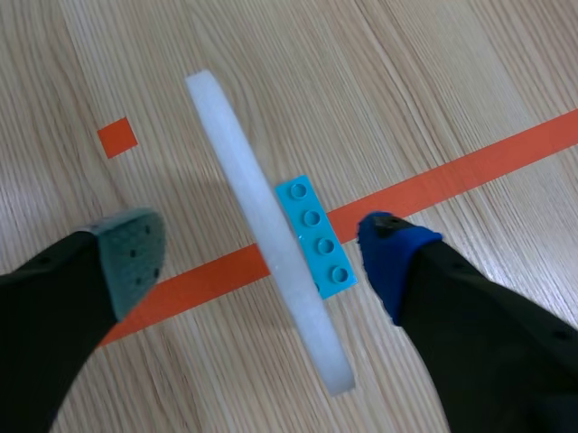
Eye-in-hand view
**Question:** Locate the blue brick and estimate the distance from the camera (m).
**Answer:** (316, 244), 0.199 m

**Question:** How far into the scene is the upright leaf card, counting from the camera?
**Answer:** I can't tell, because I don't see any upright leaf card.

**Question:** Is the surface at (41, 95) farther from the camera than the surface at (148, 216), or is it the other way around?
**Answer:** Comparing how far the surface at (41, 95) and the surface at (148, 216) are from the camera, the farther is the surface at (41, 95).

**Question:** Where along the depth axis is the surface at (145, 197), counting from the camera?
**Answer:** The camera is separated from the surface at (145, 197) by 0.213 m.

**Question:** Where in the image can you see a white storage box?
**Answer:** I don't see the white storage box anywhere in the frame.

